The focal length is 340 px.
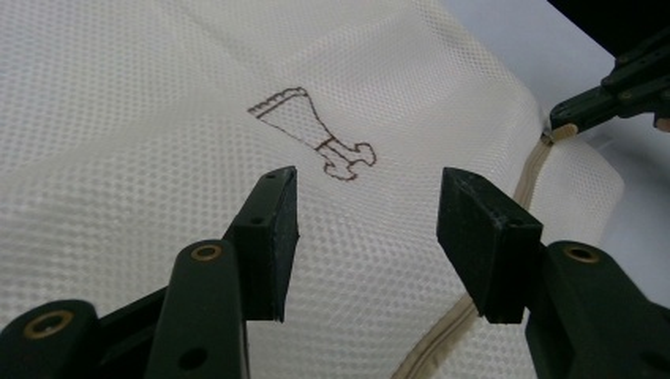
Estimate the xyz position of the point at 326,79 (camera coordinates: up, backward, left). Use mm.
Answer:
(75, -234, 6)

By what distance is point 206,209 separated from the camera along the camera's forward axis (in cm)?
15.9

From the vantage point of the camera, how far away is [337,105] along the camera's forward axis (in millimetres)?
228

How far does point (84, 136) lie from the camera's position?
0.552ft

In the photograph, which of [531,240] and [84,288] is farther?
[84,288]

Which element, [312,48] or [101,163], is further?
[312,48]

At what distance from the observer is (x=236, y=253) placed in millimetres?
73

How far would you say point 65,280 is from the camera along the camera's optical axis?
0.417 feet

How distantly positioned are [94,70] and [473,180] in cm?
20.3

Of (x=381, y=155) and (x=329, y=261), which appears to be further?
(x=381, y=155)

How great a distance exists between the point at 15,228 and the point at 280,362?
0.115 m

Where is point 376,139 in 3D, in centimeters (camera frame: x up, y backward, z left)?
(3.3, -22.5, -2.7)

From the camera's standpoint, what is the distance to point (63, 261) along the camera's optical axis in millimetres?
135

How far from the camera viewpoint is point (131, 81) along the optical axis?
19.0 cm

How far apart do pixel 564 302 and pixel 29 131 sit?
0.219 m

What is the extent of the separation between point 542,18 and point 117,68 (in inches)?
16.60

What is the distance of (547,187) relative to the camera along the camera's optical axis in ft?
0.855
